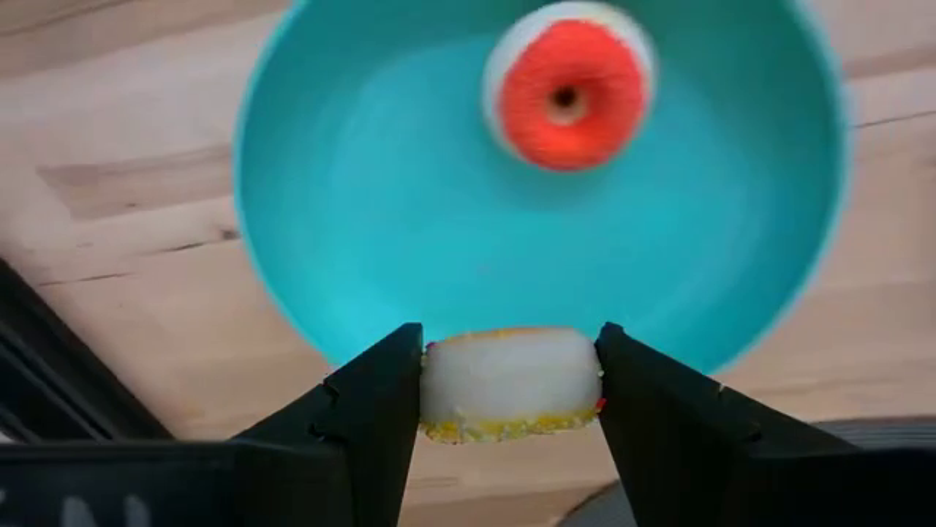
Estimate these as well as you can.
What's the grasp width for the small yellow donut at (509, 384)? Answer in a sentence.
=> Edge to edge, the small yellow donut at (509, 384) spans 0.020 metres.
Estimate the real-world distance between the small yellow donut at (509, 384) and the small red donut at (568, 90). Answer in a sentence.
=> The direct distance between the small yellow donut at (509, 384) and the small red donut at (568, 90) works out to 0.086 metres.
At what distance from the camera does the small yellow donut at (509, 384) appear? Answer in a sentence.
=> Along the camera's viewing axis, the small yellow donut at (509, 384) is 0.087 metres out.
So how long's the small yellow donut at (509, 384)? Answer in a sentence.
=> A ruler laid along the small yellow donut at (509, 384) would read about 0.035 metres.
